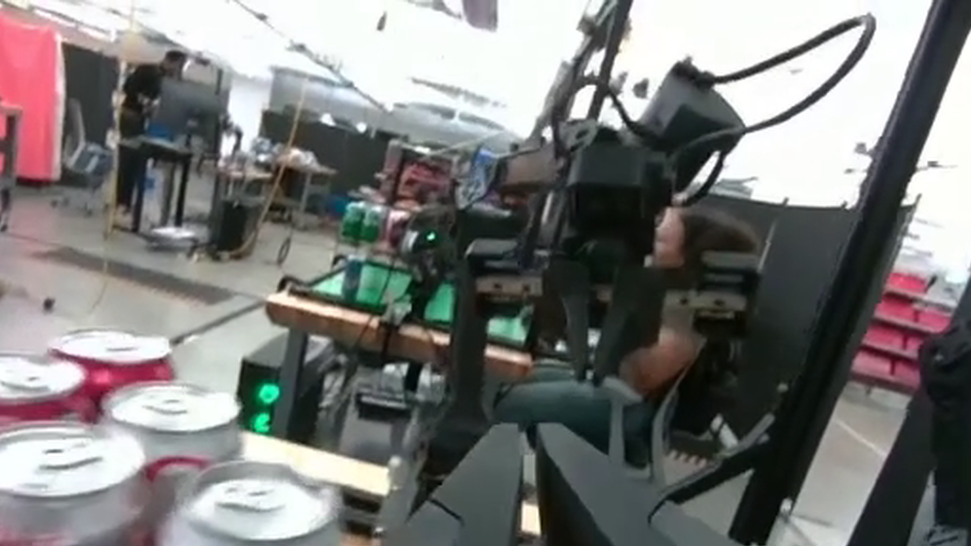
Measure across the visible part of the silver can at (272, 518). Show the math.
Real size ≈ 5.8 cm
Endpoints: (167, 520), (338, 517)
Size in pixels = √((338 − 167)² + (520 − 517)²) = 171 px
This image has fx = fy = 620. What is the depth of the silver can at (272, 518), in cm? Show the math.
Distance from the camera = focal length × real size ÷ size in pixels = 620 × 5.8 ÷ 171 = 21.0 cm
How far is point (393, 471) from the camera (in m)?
0.860
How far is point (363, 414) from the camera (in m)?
2.715
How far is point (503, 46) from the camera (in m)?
4.841
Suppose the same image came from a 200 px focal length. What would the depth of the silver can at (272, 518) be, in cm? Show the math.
Distance from the camera = focal length × real size ÷ size in pixels = 200 × 5.8 ÷ 171 = 6.8 cm
